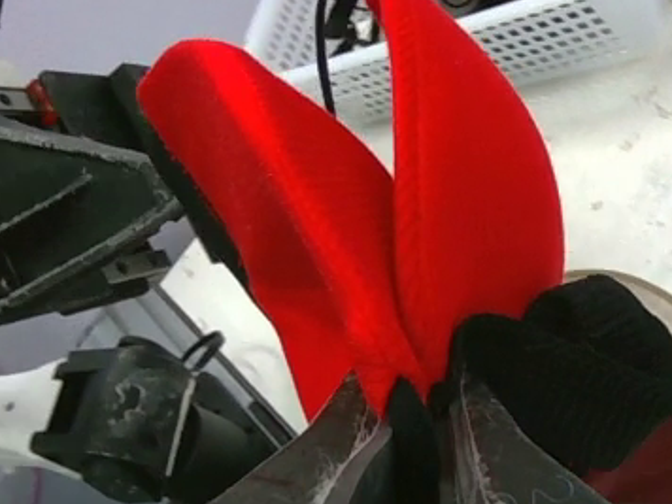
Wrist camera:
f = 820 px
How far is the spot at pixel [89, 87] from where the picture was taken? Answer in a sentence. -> From where the picture was taken, the spot at pixel [89, 87] is about 0.372 m away.
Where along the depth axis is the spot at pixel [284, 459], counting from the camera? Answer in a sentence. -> The estimated depth of the spot at pixel [284, 459] from the camera is 0.097 m.
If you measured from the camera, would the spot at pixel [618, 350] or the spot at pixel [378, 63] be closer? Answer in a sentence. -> Checking the spot at pixel [618, 350] against the spot at pixel [378, 63], the one with less depth is the spot at pixel [618, 350].
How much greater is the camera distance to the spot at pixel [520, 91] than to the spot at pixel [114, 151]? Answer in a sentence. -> The spot at pixel [520, 91] is farther from the camera than the spot at pixel [114, 151] by 0.345 m.
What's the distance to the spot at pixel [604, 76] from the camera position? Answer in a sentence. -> From the viewpoint of this photo, the spot at pixel [604, 76] is 0.560 m away.
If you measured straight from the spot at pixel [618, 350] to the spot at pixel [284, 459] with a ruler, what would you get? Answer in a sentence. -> distance from the spot at pixel [618, 350] to the spot at pixel [284, 459] is roughly 0.077 m
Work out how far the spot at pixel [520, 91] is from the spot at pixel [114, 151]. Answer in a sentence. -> The spot at pixel [520, 91] and the spot at pixel [114, 151] are 0.412 m apart.
